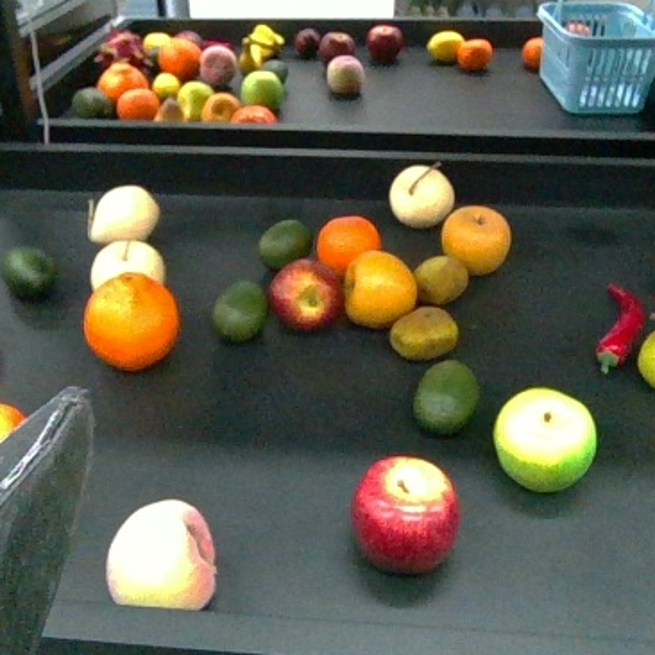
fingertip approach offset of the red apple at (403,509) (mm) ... 279
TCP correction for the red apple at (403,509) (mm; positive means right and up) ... (53, -345)
